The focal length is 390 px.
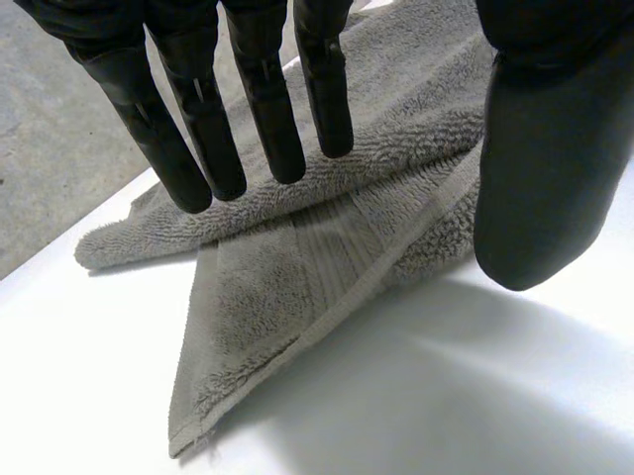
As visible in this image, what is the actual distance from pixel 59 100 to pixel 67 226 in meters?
0.179

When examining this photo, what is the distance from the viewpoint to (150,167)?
62.4cm

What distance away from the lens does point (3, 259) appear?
537 millimetres

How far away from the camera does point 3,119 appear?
509 millimetres

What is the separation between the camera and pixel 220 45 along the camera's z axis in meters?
0.653

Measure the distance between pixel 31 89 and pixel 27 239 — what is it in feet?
0.680

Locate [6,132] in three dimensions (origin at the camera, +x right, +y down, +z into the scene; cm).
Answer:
(-41.5, -14.5, 51.3)

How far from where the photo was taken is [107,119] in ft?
1.898

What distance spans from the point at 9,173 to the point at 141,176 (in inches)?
6.49

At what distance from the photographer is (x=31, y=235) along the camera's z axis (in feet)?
1.806

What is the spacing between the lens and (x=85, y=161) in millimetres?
573

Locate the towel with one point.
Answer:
(297, 266)

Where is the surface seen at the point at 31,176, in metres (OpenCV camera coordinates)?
(-0.400, -0.090, 0.538)

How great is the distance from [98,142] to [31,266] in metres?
0.201

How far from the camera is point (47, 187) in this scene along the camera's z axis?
55.1cm
